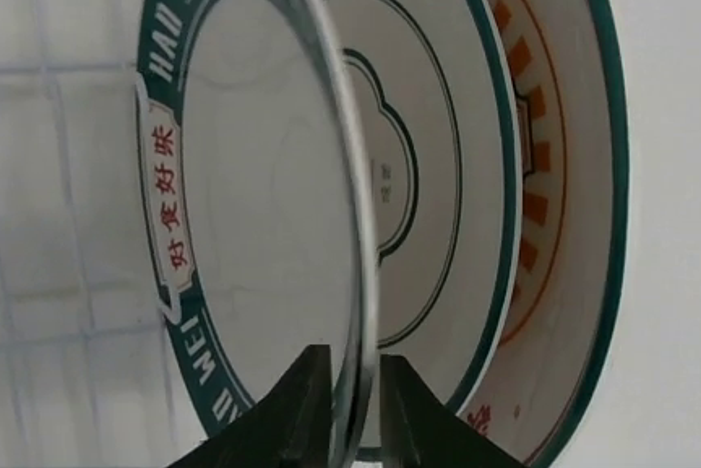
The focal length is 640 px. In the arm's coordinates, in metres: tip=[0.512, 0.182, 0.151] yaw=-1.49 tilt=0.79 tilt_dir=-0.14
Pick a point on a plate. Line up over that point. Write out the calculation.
Plate: at (404, 2)
Going straight down, the gripper lands at: (348, 367)
Offset right in the picture ≈ 0.015 m
Offset up in the picture ≈ 0.085 m
Picture right, in the arm's axes = (cos(yaw), sin(yaw)) = (cos(-1.49), sin(-1.49)) = (0.081, -0.997)
Picture up, in the arm's axes = (-sin(yaw), cos(yaw)) = (0.997, 0.081)
Move = offset right × picture right + offset up × picture up = 0.015 × (0.081, -0.997) + 0.085 × (0.997, 0.081) = (0.086, -0.008) m
Goal = tip + move = (0.512, 0.182) + (0.086, -0.008) = (0.598, 0.174) m
Distance to move = √(0.086² + (-0.008)²) = 0.086 m
Already lined up (within 0.02 m)? 0.086 ≥ 0.02, so no
